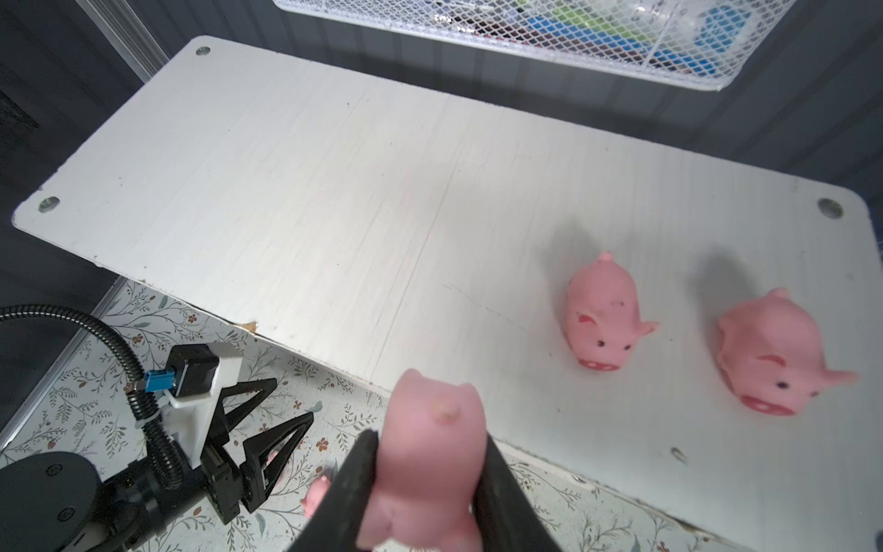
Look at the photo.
is the pink pig at pixel (605, 328) thinner than 0.08 m across
True or false?
Answer: true
Length of the straight line joining the pink pig at pixel (605, 328) and the top board at pixel (378, 219)? (Unit: m) Roughly is fine. Use a full sentence.
Answer: A straight line from the pink pig at pixel (605, 328) to the top board at pixel (378, 219) would be 0.13 m long.
What is the depth value of the top board? (Unit: m) Roughly is fine. Use a full sentence.
Answer: The depth at the top board is 0.19 m.
How far is the pink pig at pixel (605, 328) from where the picture was taken? (Unit: m) Roughly is fine. Use a full sentence.
Answer: The distance from the camera to the pink pig at pixel (605, 328) is 0.13 m.
